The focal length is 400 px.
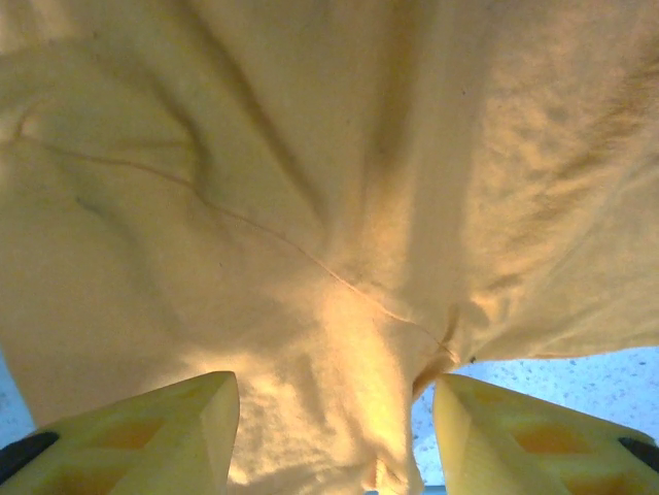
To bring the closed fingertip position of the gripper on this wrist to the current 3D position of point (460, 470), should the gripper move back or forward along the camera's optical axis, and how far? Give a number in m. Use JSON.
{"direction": "back", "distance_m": 0.018}

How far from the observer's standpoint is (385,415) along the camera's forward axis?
197 millimetres

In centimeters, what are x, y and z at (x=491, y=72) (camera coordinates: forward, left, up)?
(15.3, -6.2, 6.7)

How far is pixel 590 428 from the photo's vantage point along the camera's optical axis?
6.5cm

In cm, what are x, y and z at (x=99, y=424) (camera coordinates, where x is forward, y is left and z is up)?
(6.7, 3.9, -3.0)

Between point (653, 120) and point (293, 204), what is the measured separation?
0.179 m

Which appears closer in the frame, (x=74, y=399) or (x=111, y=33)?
(x=111, y=33)

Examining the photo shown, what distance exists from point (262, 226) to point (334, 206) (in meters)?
0.028

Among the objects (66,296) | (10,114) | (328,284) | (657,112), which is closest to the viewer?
(10,114)

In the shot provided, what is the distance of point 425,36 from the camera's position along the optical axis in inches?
5.51

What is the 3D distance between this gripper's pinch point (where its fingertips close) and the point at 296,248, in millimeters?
69

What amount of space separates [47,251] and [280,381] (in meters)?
0.098

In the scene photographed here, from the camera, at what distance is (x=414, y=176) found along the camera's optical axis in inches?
6.20

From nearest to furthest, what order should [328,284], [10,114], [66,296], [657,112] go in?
[10,114] < [66,296] < [328,284] < [657,112]

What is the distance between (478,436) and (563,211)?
0.160 meters

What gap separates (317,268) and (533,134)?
108 mm

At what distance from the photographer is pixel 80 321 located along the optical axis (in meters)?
0.134

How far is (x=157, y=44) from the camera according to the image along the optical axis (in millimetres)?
115

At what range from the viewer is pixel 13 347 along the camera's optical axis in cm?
13.0

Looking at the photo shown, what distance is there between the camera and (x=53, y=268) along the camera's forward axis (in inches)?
4.96

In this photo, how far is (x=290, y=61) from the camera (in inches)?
5.06

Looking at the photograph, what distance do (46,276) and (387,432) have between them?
0.163 metres

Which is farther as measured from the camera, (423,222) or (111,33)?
(423,222)

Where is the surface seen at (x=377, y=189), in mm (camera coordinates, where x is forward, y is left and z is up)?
(154, -18, 22)

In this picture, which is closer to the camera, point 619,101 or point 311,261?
point 311,261

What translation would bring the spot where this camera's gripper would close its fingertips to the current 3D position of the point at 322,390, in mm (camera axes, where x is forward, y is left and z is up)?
(86, 4, -30)

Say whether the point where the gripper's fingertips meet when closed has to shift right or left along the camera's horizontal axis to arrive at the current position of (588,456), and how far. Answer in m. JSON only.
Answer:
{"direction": "right", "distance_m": 0.037}
